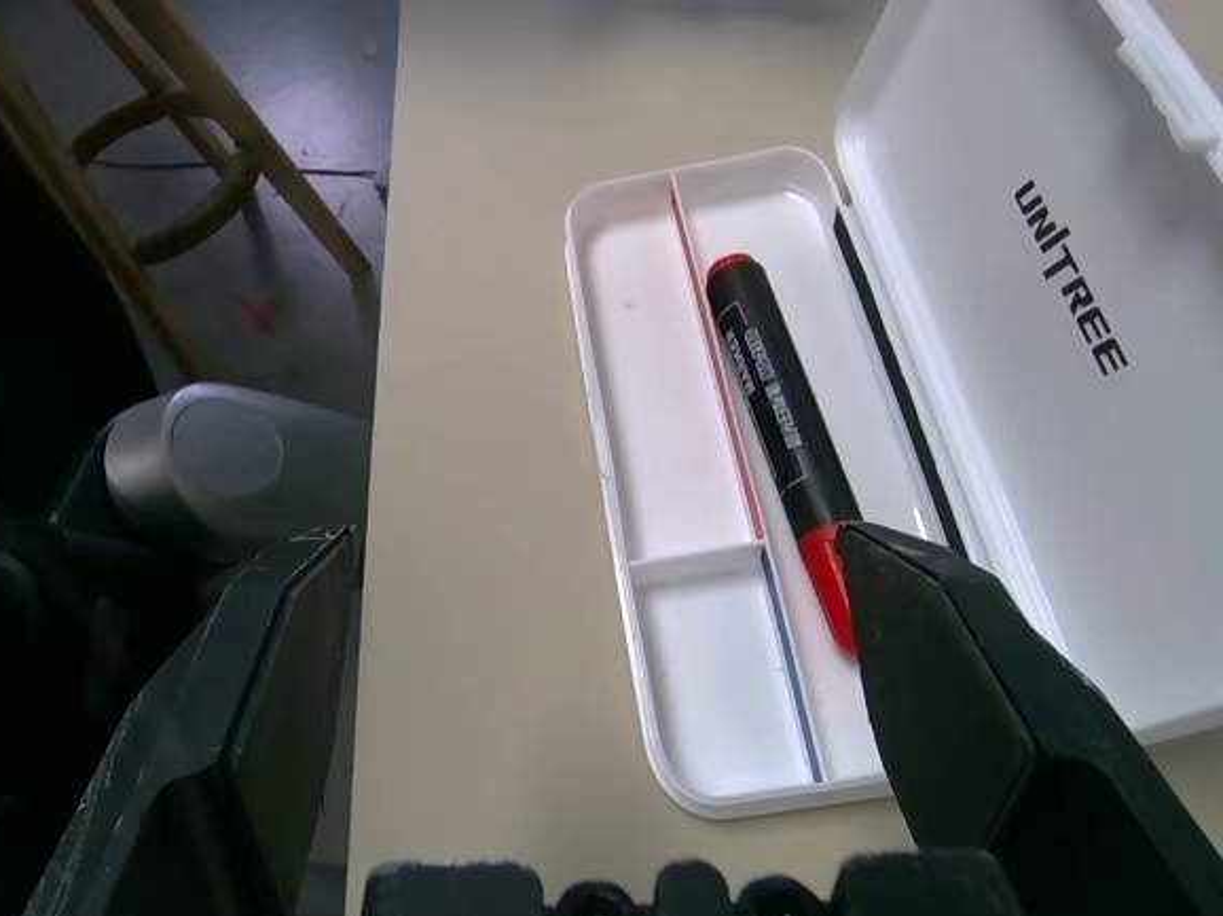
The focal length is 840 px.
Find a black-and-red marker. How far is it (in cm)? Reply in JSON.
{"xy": [815, 498], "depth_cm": 21.4}
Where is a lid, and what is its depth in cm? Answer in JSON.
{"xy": [1033, 153], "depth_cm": 19.1}
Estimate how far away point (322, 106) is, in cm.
147.1
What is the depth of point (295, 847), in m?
0.093
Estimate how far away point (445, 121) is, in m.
0.320
